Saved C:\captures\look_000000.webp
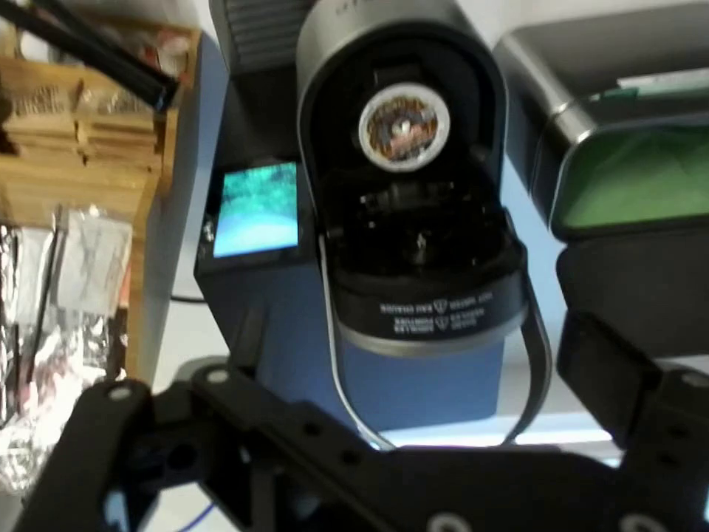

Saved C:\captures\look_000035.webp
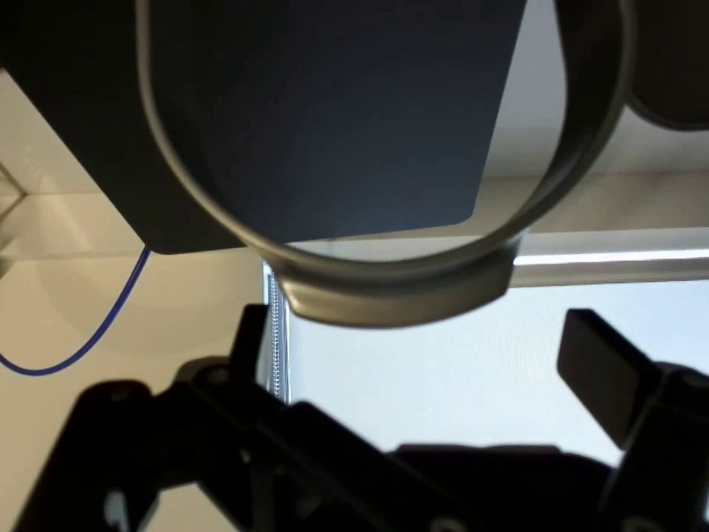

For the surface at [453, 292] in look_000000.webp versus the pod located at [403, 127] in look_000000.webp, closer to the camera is the surface at [453, 292] in look_000000.webp.
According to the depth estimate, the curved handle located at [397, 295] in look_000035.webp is 13.9 centimeters from the camera.
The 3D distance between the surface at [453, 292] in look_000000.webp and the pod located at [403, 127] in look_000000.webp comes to 10.1 centimeters.
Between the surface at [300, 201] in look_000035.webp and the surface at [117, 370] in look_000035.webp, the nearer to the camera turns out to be the surface at [300, 201] in look_000035.webp.
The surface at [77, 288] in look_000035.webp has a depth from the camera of 72.1 centimeters.
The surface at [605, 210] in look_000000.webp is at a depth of 50.3 centimeters.
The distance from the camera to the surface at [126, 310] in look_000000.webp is 34.4 centimeters.
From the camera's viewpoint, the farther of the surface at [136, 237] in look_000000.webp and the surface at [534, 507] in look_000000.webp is the surface at [136, 237] in look_000000.webp.
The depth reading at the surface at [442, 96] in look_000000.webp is 29.4 centimeters.
